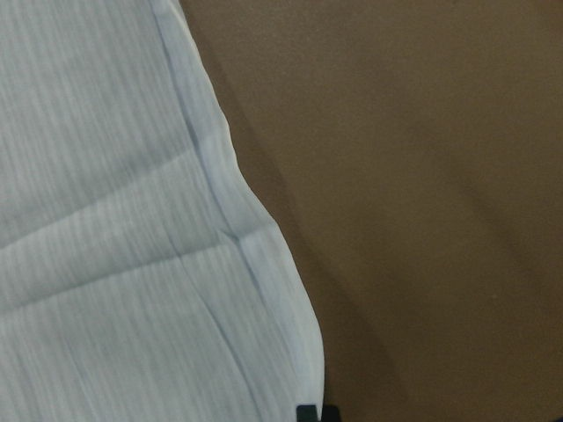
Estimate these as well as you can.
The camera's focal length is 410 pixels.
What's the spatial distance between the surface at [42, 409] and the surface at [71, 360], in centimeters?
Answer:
approximately 2.3 centimeters
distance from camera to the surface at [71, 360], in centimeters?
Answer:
approximately 16.7 centimeters
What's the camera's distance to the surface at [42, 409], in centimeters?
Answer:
approximately 16.6 centimeters
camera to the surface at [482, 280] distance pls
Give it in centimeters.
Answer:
approximately 16.2 centimeters
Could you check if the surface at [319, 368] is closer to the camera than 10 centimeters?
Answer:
no
